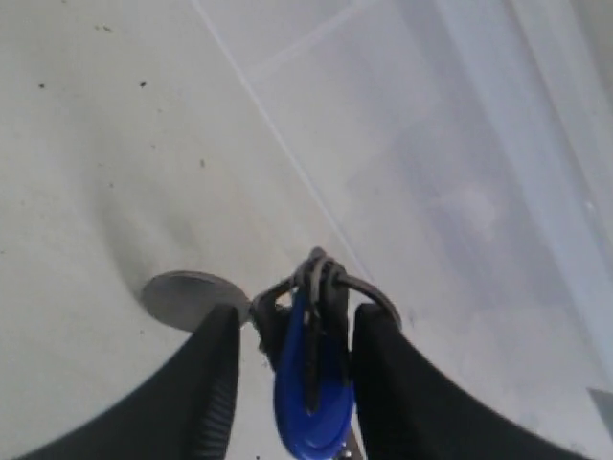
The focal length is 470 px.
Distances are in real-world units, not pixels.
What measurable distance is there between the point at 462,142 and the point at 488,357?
13.0 cm

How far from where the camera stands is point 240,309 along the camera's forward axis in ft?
0.360

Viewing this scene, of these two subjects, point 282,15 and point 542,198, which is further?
point 542,198

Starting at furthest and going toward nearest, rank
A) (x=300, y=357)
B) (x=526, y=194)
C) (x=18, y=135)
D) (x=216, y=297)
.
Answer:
(x=526, y=194), (x=216, y=297), (x=18, y=135), (x=300, y=357)

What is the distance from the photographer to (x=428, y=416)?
0.071m

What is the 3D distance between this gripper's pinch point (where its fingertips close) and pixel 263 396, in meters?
0.087

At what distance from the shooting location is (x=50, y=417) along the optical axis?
149mm

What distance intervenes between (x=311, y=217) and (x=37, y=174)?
0.111 m

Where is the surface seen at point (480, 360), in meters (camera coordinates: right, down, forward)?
(0.102, 0.088, 0.278)

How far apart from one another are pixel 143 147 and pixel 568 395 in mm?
325

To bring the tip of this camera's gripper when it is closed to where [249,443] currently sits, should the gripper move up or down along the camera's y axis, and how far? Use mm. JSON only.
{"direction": "down", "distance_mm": 60}

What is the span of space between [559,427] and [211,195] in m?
0.290

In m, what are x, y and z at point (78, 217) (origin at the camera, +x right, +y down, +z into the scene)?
(-0.076, 0.002, 0.159)

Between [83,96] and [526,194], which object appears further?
[526,194]

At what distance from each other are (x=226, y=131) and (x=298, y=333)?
0.109 metres

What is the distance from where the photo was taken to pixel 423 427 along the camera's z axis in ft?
0.220

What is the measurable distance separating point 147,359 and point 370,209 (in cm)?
12.6

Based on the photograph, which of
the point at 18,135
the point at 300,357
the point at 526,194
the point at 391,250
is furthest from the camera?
the point at 526,194

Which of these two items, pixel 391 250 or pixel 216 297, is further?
pixel 391 250

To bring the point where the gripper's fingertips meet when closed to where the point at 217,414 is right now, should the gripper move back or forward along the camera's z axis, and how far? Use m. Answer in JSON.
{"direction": "back", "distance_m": 0.044}

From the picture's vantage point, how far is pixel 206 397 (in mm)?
75

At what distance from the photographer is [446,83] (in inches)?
11.22

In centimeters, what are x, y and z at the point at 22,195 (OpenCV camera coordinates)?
(-8.9, -0.5, 15.1)

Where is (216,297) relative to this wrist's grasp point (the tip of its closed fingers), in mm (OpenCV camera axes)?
(-34, 2, 65)

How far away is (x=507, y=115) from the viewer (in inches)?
11.96

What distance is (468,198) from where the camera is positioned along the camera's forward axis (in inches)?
11.35

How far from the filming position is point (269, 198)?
0.205m
